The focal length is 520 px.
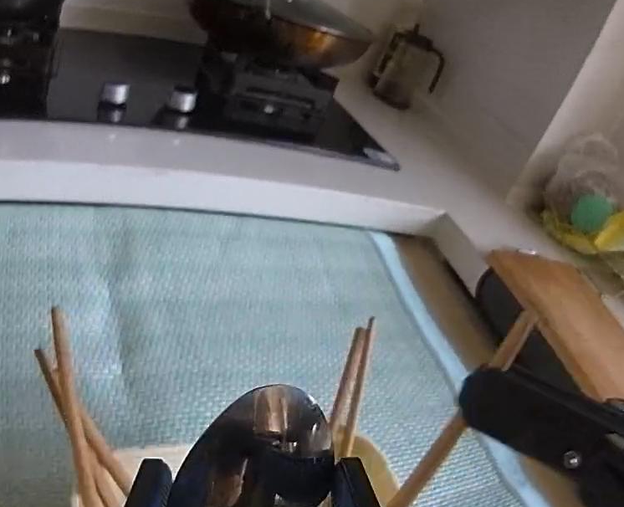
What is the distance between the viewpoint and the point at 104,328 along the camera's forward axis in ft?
1.352

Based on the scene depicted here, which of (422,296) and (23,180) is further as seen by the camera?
(422,296)

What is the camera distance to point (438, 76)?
107.6 cm

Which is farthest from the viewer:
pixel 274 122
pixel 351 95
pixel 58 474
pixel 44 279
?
pixel 351 95

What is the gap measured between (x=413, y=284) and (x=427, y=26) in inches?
29.35

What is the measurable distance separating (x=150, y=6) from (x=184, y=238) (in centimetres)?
66.3

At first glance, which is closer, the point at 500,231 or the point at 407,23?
the point at 500,231

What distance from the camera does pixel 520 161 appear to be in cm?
88.9

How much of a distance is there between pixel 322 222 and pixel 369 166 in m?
0.142

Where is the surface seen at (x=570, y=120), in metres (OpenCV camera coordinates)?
(0.468, -0.256, 0.835)

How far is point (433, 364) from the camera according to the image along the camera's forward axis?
0.552 m

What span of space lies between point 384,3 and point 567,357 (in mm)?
909

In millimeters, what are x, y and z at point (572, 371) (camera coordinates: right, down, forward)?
(300, 121, 525)

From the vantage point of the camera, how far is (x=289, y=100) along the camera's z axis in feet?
2.648

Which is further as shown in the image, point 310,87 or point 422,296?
point 310,87

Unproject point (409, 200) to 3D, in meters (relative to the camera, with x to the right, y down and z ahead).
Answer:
(0.137, -0.076, 0.716)

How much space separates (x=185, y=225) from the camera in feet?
1.815

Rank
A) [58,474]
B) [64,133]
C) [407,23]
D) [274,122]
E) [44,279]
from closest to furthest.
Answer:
[58,474] → [44,279] → [64,133] → [274,122] → [407,23]

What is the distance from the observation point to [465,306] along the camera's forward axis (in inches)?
26.62

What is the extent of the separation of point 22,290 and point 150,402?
158mm

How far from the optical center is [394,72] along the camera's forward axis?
110.7 cm

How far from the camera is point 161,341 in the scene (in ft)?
1.393

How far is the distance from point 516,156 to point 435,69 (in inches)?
11.71
